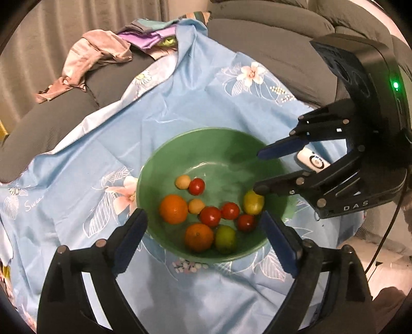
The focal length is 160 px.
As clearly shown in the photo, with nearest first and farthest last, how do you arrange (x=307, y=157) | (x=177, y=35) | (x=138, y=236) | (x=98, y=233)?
1. (x=138, y=236)
2. (x=98, y=233)
3. (x=307, y=157)
4. (x=177, y=35)

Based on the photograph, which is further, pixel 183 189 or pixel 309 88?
pixel 309 88

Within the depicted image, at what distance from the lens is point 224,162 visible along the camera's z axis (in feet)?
0.986

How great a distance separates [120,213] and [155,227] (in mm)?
85

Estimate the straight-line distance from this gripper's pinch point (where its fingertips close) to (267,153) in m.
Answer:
0.090

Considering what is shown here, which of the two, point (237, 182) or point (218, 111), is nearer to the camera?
point (237, 182)

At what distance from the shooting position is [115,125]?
41.8 centimetres

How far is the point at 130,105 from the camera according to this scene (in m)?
0.458

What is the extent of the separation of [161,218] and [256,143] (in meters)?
0.188

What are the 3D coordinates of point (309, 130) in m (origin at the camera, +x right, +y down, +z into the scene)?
(0.104, -0.038, 0.131)

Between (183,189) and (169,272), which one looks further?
(183,189)

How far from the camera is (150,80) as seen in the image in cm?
44.9

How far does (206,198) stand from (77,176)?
34.0 centimetres

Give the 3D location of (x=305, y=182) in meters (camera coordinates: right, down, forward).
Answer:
(0.075, 0.011, 0.103)

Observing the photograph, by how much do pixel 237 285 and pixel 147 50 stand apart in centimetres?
71.4

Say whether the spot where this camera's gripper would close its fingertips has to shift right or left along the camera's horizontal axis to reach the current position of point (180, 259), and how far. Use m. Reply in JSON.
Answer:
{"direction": "left", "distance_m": 0.033}

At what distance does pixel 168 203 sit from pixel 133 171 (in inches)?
5.26

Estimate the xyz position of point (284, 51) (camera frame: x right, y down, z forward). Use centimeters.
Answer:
(33.8, -50.4, 47.9)

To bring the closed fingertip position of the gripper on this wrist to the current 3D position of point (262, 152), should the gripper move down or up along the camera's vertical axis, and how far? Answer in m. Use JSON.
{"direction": "up", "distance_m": 0.052}

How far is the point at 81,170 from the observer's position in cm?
32.1

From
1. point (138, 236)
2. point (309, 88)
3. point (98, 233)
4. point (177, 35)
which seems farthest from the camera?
point (309, 88)

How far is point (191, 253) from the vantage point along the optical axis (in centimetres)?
19.2

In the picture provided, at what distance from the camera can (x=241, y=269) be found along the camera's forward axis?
0.192 m

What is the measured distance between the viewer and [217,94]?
0.514 m

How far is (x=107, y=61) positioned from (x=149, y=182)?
1.615ft

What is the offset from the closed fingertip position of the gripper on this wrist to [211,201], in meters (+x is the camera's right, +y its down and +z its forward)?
(0.009, 0.021, 0.135)

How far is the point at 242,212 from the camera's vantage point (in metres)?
0.247
